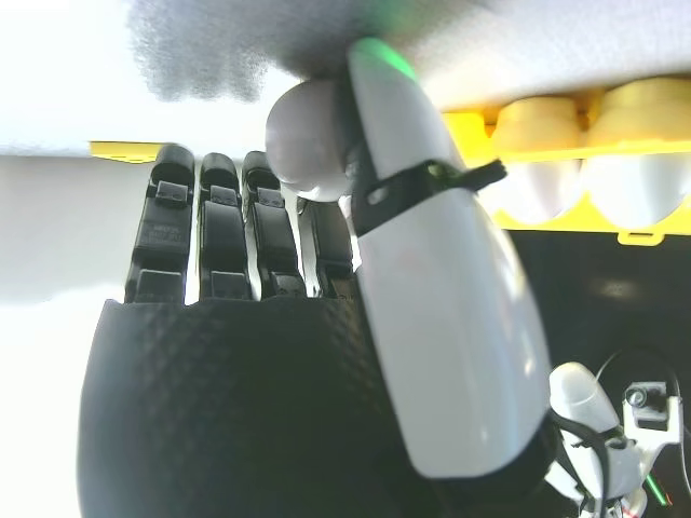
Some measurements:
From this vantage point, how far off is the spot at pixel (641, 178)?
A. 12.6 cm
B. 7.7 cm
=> A
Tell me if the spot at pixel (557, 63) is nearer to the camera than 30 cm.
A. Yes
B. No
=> A
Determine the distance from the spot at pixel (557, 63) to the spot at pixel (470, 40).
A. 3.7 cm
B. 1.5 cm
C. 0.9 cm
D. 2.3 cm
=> A
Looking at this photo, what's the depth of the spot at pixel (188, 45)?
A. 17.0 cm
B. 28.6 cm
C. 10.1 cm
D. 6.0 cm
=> C
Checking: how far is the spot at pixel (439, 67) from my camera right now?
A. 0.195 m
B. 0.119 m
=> B
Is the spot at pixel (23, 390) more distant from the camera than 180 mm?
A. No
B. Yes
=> B
